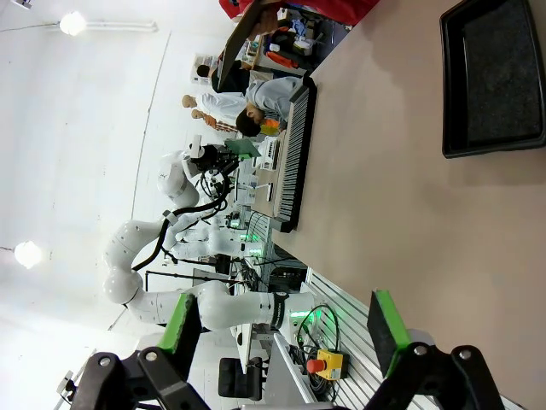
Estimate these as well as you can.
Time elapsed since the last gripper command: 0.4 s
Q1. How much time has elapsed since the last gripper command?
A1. 0.4 s

Q2. Let me check the distance from the spot @ (294, 145) to point (351, 89).
A2. approximately 0.36 m

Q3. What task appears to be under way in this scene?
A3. A gripper appears to be positioned over a tabletop in a robotics workspace, possibly in preparation for handling the black tray.

Q4. Which has more distance from the camera: point (339, 207) or the spot @ (294, 145)?
A4. the spot @ (294, 145)

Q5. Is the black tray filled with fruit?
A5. No, it is not.

Q6. How much distance separates the camera from point (101, 333)?
A6. approximately 3.88 m

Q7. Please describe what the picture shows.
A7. The picture, which is turned sideways, shows a green-tipped gripper near a tan tabletop with a black tray, with white robot arms, cables and people in the background of a bright workspace.

